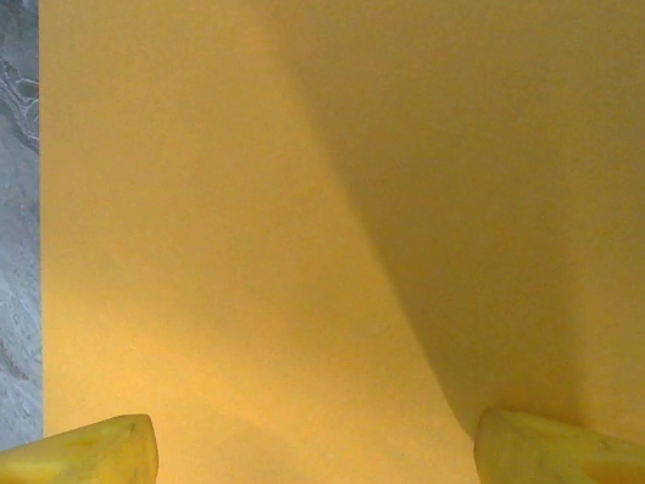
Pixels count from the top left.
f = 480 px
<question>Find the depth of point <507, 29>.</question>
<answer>Roughly 8.2 centimeters.</answer>
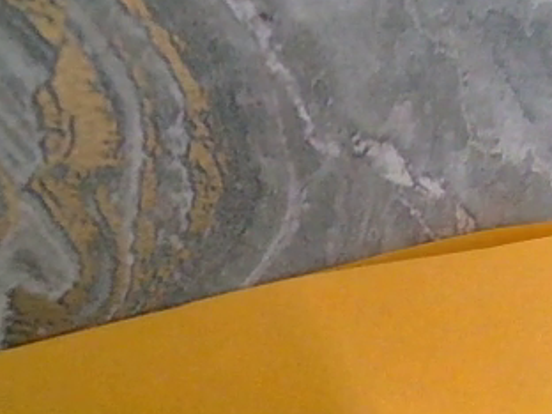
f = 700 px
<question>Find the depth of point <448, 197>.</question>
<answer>Roughly 8.8 centimeters.</answer>
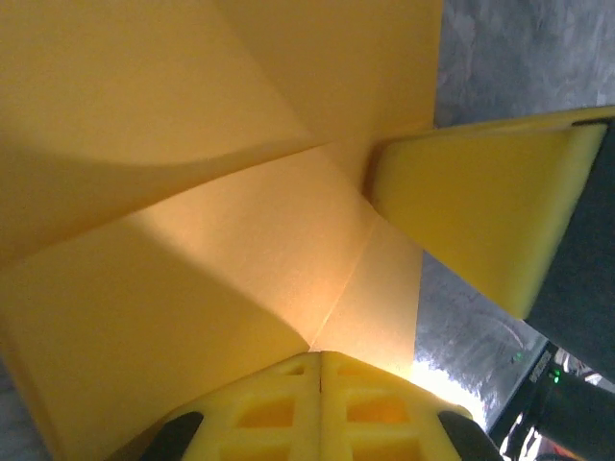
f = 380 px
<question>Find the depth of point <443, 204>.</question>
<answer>Roughly 7.3 centimeters.</answer>
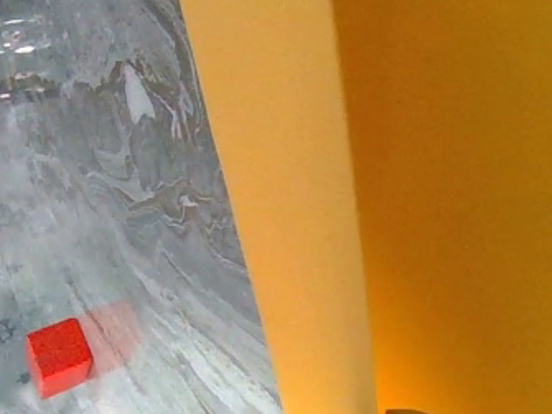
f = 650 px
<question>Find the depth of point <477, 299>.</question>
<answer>Roughly 8.6 centimeters.</answer>
